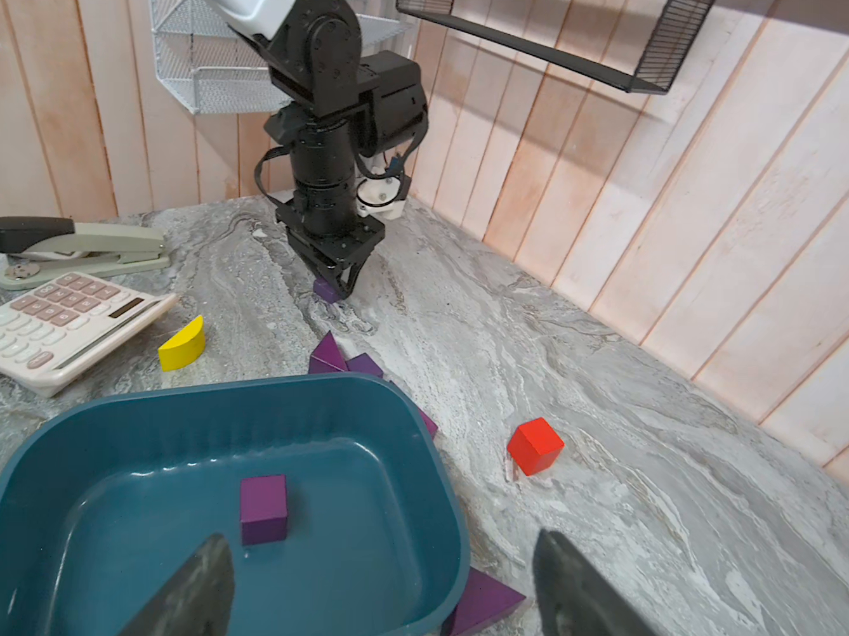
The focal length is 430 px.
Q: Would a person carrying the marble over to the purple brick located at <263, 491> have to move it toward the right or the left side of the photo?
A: left
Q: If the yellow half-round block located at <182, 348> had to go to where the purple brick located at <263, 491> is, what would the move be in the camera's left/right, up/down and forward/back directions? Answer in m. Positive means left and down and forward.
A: (-0.100, 0.082, -0.097)
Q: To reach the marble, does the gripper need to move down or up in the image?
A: down
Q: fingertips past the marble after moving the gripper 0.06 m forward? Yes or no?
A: no
